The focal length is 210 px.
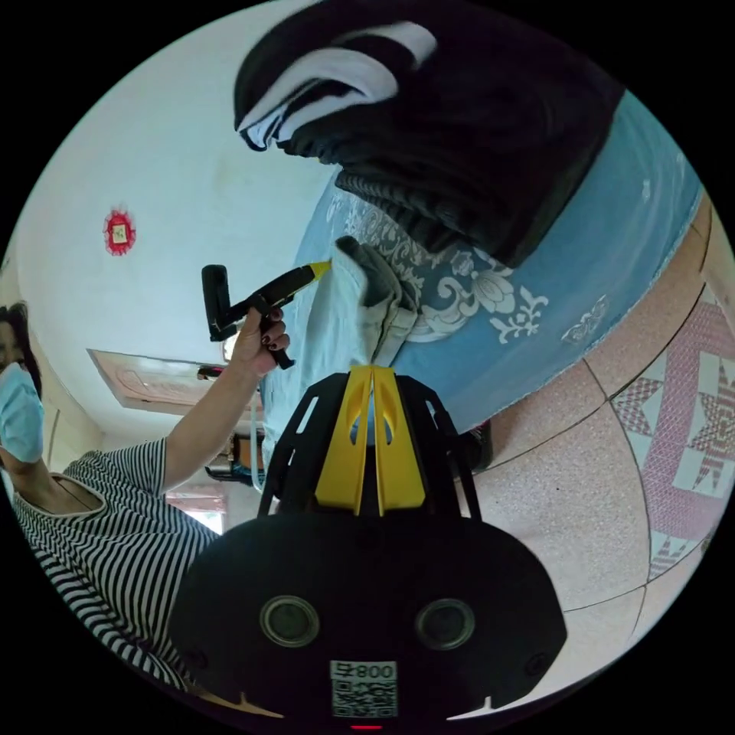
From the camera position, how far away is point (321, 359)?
19.86 inches

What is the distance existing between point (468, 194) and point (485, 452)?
3.501 ft

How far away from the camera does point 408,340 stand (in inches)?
12.46

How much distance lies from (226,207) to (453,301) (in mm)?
1496

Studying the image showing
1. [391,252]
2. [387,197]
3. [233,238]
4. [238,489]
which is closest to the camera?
[387,197]

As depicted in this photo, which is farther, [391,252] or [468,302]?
[391,252]

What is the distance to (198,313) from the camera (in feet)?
4.823

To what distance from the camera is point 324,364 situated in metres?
0.487

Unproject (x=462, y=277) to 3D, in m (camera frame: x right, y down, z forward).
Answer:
(0.114, -0.119, 0.240)

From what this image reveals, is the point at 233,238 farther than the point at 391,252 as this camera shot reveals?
Yes

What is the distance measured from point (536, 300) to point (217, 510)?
501.1 cm

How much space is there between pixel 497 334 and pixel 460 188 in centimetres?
18.8

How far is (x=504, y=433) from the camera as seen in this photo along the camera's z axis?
0.914 metres

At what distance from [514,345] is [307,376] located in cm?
50.0

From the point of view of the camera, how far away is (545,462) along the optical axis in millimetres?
730

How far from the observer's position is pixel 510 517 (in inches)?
32.09

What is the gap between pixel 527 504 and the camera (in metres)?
0.755

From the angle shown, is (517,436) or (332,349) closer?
(332,349)

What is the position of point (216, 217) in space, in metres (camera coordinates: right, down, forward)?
(-0.968, -0.971, 0.925)

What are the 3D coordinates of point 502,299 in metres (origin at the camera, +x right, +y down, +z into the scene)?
(0.161, -0.090, 0.227)

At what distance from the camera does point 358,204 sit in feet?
1.765

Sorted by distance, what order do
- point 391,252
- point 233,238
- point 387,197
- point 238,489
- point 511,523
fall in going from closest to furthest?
point 387,197
point 391,252
point 511,523
point 233,238
point 238,489

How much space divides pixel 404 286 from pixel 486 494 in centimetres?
115.8
